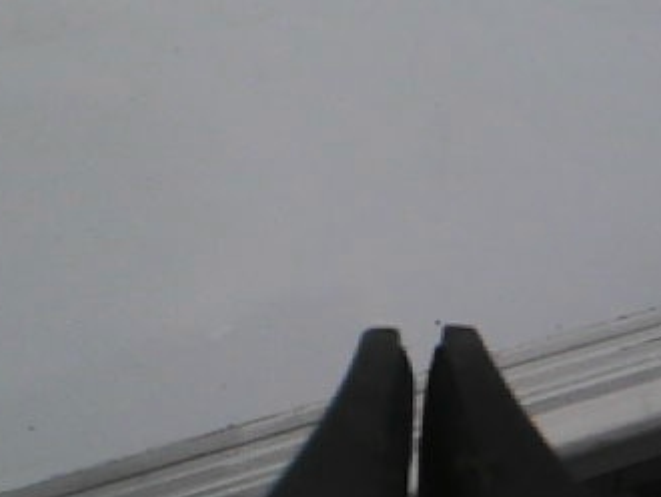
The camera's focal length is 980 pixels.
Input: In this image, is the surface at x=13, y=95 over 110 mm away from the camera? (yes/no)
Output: yes
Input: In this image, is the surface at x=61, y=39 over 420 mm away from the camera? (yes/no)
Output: no
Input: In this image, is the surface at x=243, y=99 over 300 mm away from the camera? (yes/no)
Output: no
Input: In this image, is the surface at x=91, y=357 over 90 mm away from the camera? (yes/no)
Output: yes
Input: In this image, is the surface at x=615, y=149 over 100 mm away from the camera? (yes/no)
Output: yes
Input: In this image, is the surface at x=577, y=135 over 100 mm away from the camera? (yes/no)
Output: yes
